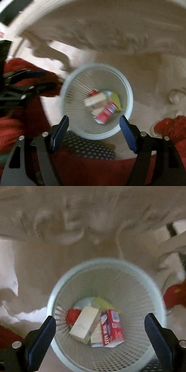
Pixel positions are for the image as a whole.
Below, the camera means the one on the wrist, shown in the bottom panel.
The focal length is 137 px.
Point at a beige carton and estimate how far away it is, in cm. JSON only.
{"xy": [84, 323], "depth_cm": 37.7}
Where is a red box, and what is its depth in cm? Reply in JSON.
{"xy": [112, 327], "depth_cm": 37.0}
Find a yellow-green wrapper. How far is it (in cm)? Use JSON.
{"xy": [103, 303], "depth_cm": 44.4}
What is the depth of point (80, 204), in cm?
14.6
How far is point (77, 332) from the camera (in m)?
0.362
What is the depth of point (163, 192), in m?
0.143
